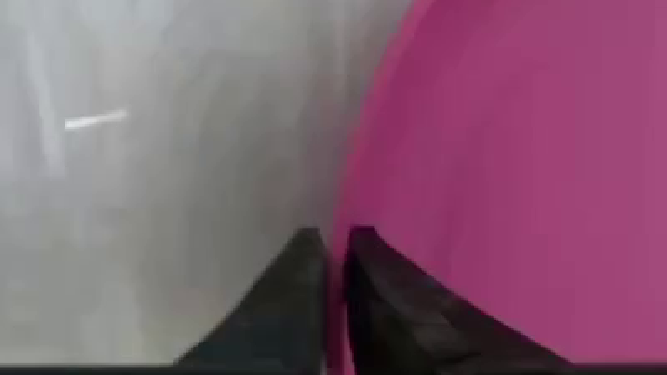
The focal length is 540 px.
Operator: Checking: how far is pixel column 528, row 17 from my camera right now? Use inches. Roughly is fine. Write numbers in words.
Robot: Five inches
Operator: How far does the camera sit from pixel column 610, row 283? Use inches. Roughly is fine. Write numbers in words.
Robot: Six inches
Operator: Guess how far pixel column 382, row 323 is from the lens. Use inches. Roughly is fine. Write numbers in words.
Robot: Three inches
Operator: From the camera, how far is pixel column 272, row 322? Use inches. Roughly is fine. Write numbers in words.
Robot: Three inches
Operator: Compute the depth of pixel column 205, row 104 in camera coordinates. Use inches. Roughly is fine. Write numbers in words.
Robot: Five inches
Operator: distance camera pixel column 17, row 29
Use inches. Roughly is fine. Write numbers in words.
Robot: Four inches
